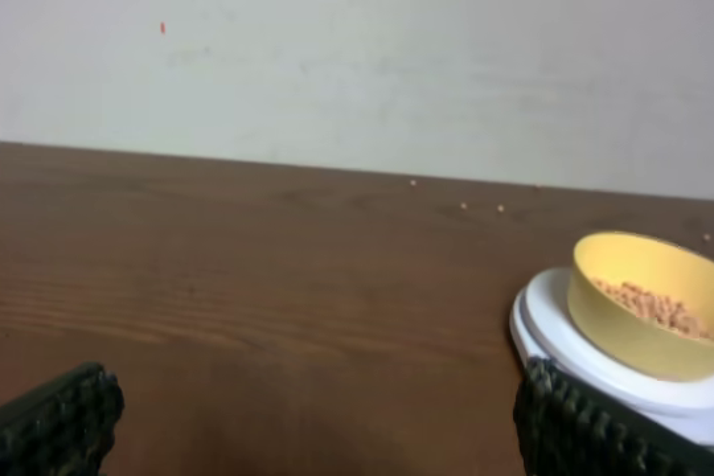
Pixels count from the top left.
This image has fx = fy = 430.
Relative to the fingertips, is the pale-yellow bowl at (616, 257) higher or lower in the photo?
Higher.
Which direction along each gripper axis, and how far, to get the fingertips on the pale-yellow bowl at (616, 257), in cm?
Right by 23.5 cm; down by 9.0 cm; forward by 22.8 cm.
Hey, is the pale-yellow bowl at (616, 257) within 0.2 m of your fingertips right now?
No.
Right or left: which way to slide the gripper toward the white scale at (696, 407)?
Right.
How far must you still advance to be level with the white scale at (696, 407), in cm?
11.9 cm.
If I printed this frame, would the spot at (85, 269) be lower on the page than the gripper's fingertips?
No.
